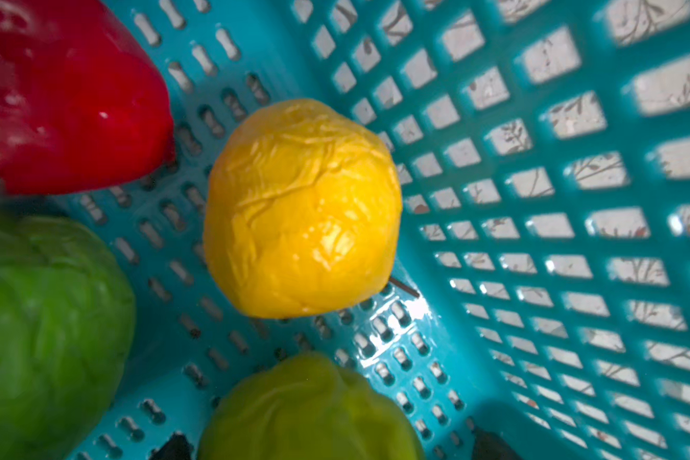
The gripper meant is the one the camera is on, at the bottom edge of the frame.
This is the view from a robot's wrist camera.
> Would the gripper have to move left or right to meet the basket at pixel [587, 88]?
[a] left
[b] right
[b] right
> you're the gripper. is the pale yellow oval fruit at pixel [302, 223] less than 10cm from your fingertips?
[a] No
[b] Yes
[b] Yes
